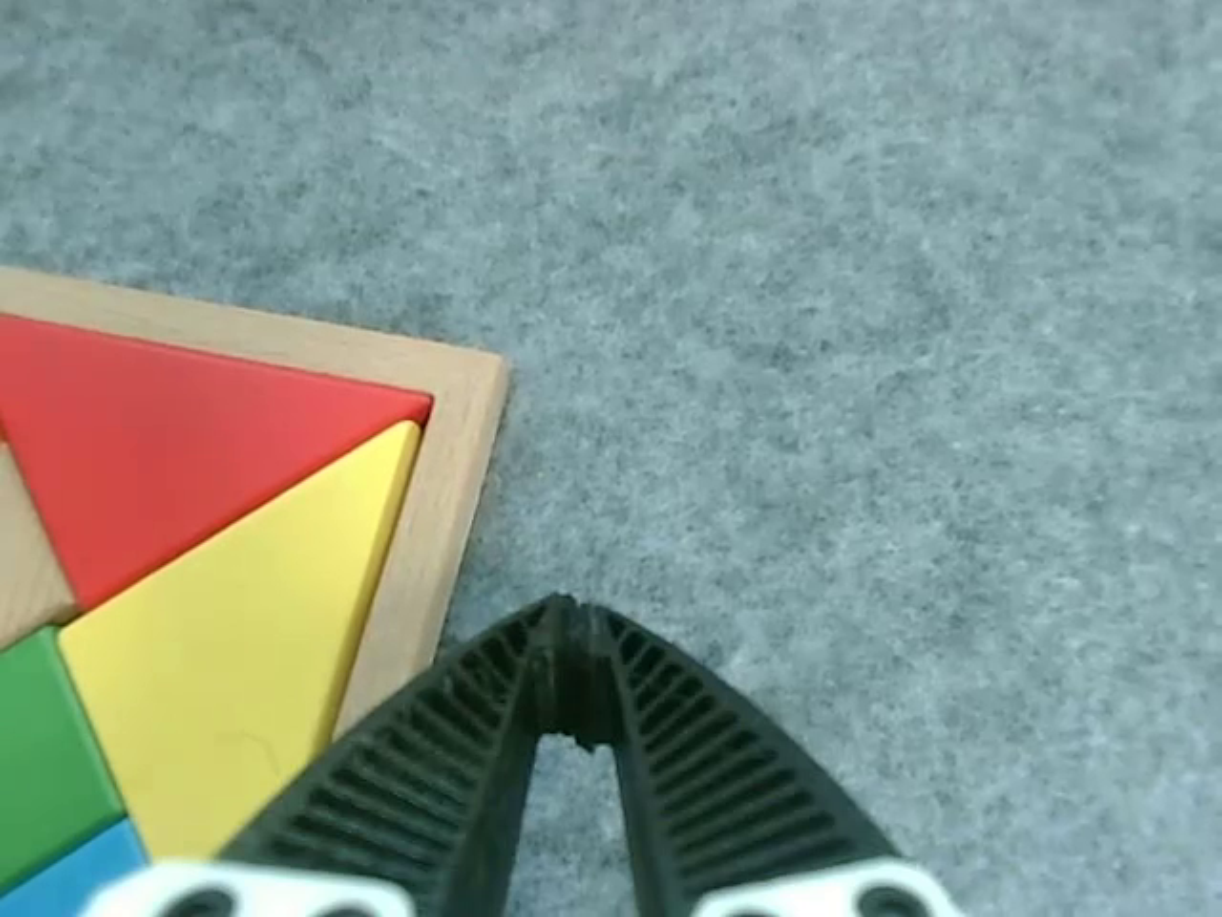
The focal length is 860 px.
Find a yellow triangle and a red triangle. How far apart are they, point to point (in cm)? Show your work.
Yellow triangle: pixel (210, 673), depth ≈ 13.9 cm
Red triangle: pixel (146, 444), depth ≈ 15.1 cm
Difference in the image plane ≈ 4.1 cm
Depth difference = 15.1 − 13.9 = 1.2 cm
Total distance = √(difference in the image plane² + depth difference²) = √(4.1² + 1.2²) = 4.3 cm
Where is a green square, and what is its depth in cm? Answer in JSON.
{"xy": [58, 791], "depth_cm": 13.6}
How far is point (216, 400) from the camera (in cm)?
15.3
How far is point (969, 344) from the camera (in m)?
0.154
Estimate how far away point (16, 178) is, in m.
0.181
